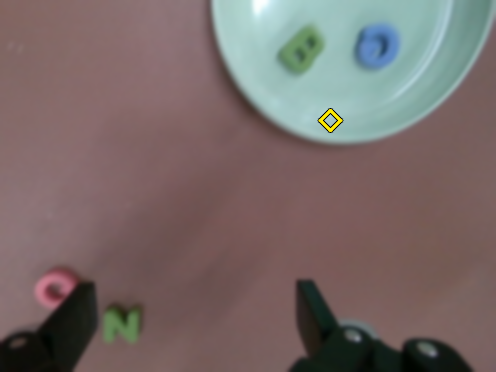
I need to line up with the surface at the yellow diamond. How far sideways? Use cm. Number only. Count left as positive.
-9.7
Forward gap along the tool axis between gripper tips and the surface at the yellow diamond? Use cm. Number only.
10.2
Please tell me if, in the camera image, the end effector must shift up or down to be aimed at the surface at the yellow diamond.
up
